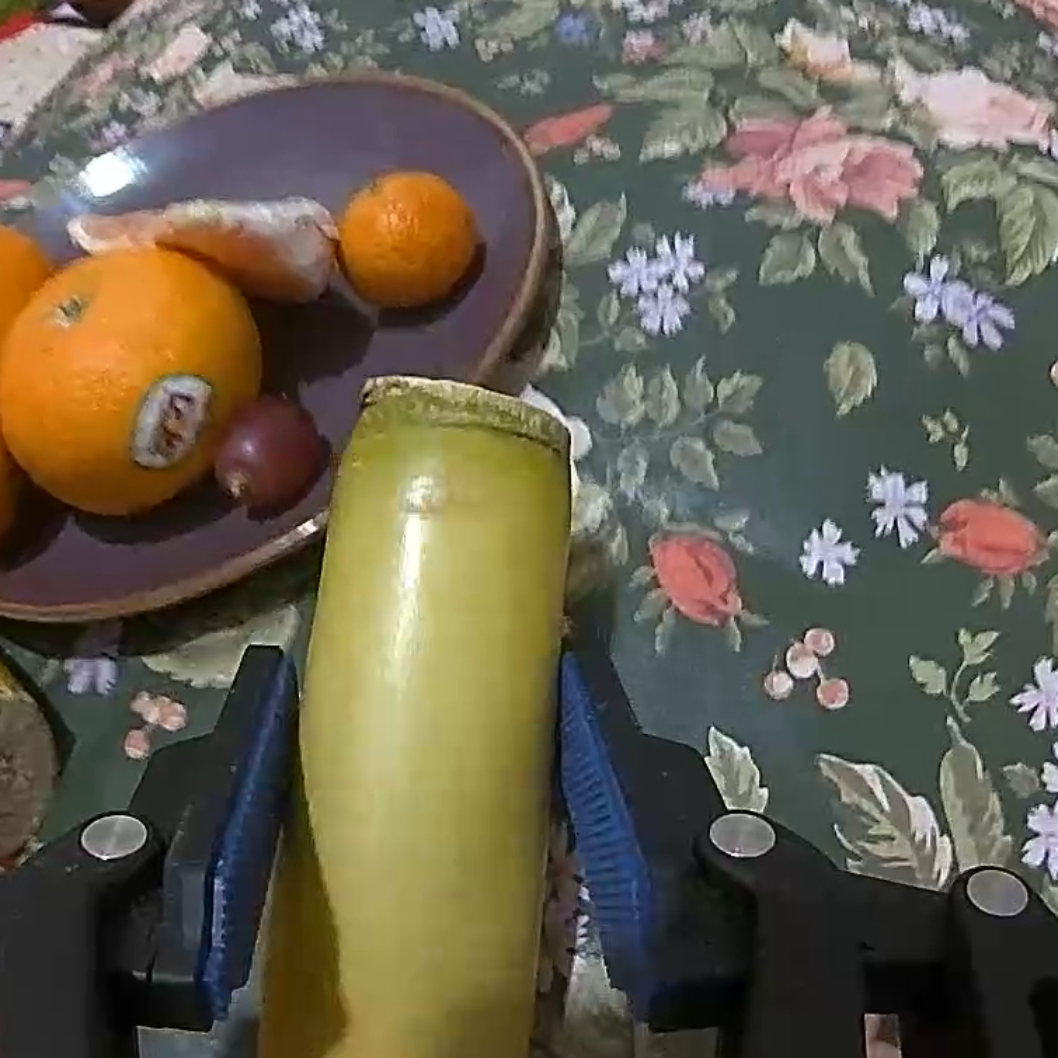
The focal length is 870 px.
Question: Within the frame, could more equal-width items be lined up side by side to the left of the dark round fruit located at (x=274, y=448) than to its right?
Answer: no

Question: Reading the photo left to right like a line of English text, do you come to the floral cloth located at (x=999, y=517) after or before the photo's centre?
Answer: after

